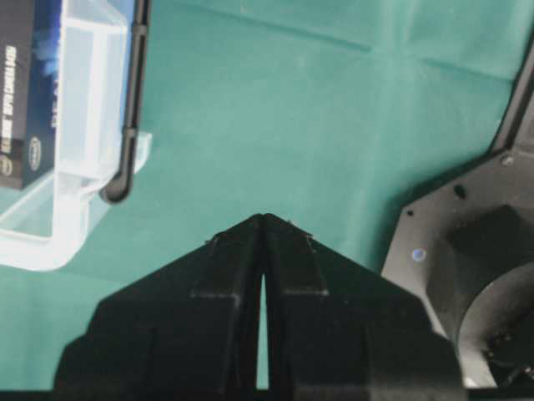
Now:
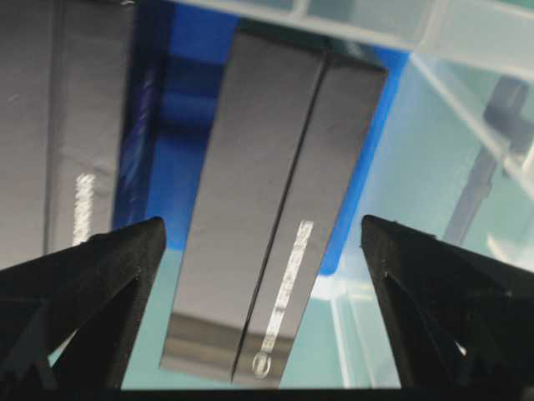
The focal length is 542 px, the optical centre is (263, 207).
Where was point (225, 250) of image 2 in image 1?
out of view
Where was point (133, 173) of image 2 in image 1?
out of view
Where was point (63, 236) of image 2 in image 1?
out of view
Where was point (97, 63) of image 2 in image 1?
out of view
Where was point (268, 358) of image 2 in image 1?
[7, 160]
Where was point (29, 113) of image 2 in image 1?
out of view
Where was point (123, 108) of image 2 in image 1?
out of view
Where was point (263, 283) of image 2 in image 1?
out of view
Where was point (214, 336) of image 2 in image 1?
out of view
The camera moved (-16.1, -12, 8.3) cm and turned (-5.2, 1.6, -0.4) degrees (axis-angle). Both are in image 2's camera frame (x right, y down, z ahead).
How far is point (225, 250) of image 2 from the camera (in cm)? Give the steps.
Same point in image 1: out of view, so can't triangulate
Depth by eye ≈ 20.5 cm
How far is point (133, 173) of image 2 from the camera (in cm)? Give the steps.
Same point in image 1: out of view, so can't triangulate
Depth by eye ≈ 23.2 cm
